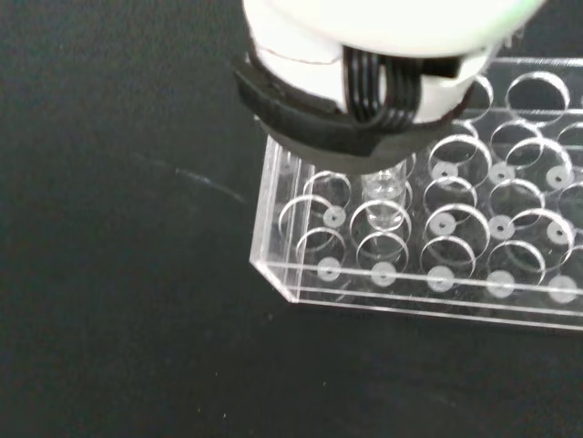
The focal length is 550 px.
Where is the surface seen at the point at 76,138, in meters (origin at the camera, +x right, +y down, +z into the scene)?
(-0.114, -0.043, 0.294)

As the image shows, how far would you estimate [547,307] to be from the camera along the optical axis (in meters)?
0.228

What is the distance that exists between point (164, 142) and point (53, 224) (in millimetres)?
68

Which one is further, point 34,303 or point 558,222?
point 34,303

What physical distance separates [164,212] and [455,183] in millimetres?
137

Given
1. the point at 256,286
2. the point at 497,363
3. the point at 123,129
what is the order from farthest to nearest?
1. the point at 123,129
2. the point at 256,286
3. the point at 497,363

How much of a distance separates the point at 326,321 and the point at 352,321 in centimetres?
1.1

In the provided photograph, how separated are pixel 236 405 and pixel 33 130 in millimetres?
182

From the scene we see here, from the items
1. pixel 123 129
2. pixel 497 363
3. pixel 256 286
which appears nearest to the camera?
pixel 497 363

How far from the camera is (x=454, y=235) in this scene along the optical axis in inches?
9.53

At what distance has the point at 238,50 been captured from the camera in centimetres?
29.4

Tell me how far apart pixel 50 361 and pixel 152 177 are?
9.8cm

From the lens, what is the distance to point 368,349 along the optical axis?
235 millimetres

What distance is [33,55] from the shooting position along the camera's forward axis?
316mm

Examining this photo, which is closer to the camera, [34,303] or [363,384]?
[363,384]

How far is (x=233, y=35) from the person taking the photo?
0.976 feet

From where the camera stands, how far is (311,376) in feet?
0.773

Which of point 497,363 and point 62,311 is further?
point 62,311

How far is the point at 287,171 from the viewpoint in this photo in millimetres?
203

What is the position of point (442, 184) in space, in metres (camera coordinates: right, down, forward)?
(0.066, -0.016, 0.250)

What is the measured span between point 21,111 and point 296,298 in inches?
7.35

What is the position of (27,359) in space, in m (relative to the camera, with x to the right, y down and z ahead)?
(-0.123, 0.065, 0.260)

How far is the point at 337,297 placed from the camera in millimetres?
243
